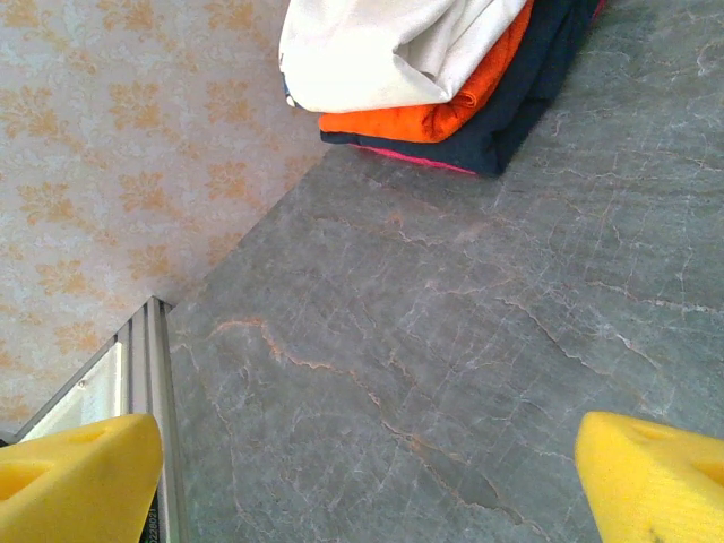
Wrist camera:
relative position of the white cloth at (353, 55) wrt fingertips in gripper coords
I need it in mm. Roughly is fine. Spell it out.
left: nine millimetres, up: seventy-one millimetres and forward: two hundred forty-six millimetres
